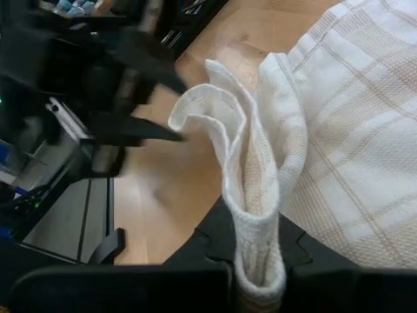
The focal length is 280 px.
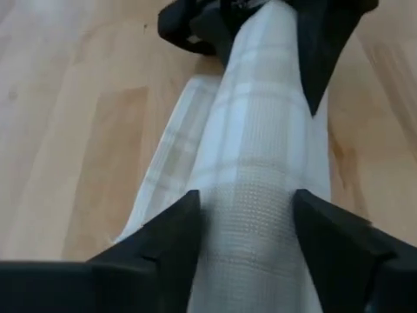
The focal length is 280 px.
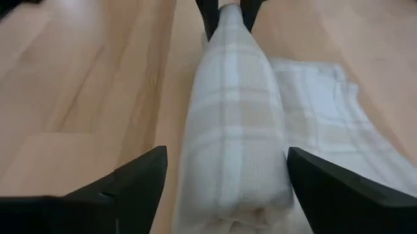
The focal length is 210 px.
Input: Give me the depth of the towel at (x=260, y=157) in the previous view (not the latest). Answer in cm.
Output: 11.4 cm
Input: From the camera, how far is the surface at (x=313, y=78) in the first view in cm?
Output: 15.7 cm
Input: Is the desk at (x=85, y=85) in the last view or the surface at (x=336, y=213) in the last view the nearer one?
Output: the surface at (x=336, y=213) in the last view
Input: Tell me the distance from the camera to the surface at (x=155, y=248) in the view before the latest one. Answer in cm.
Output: 6.4 cm
